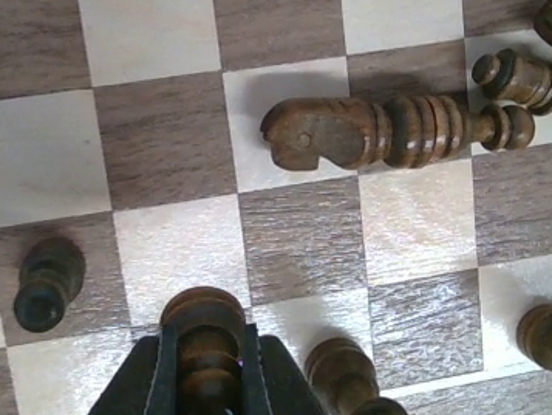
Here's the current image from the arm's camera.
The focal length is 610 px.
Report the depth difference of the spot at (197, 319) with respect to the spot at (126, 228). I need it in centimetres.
-4.5 cm.
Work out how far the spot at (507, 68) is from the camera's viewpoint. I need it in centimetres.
14.4 cm.
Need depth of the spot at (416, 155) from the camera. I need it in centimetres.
14.1 cm.
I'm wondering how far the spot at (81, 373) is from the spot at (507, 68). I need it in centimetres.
12.6 cm.
